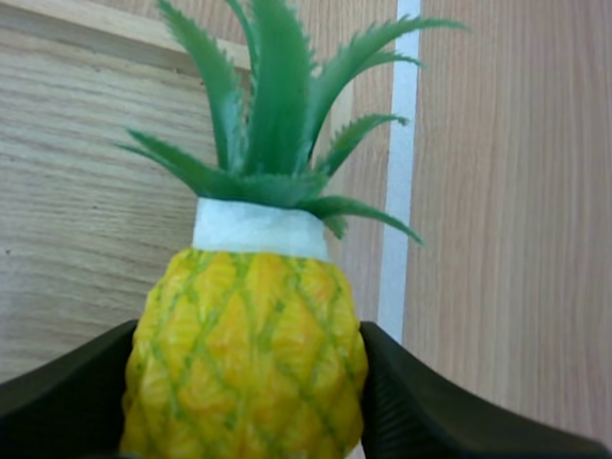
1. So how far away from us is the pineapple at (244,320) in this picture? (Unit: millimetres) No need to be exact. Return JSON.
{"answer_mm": 85}
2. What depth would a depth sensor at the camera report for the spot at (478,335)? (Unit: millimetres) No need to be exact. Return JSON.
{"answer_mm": 183}
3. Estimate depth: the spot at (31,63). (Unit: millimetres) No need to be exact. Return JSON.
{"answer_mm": 128}
